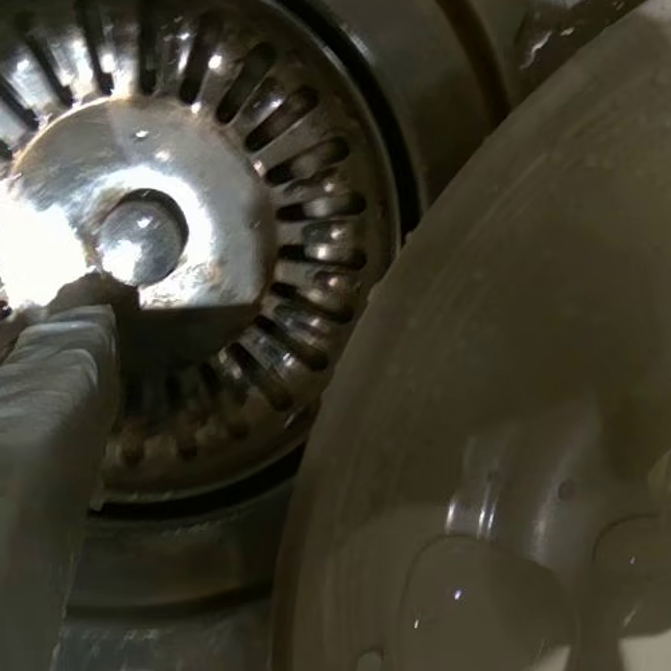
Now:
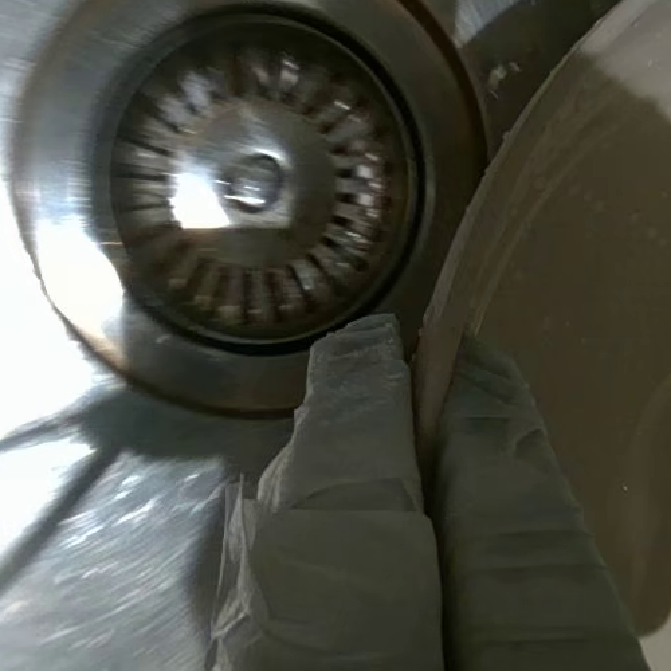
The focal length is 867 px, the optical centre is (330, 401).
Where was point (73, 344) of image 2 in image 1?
out of view
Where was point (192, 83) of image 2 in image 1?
[16, 65]
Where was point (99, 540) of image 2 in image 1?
out of view
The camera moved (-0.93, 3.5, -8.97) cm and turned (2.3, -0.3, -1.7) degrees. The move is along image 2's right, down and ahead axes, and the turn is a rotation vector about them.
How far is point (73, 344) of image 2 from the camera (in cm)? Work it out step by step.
Match in image 1: out of view, so can't triangulate
Estimated depth: about 23.2 cm
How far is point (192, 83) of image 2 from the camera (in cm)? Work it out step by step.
Match in image 1: (16, 65)
Lens distortion: small
Corrected for the turn = (16, 65) rotated by (-2.3, 0.3, 1.7) degrees = (35, 96)
Parallax in x = 35 - 192 = -157 px
Pixels from centre = 35 - 330 = -295 px
Depth = (focal length * move right - pixels from centre * move ahead) / parallax = (867 * (-0.93) - (-295) * (-8.97)) / (-157) = (-806.31 - 2646.15) / (-157) = -3452.46 / (-157) = 22.0 cm
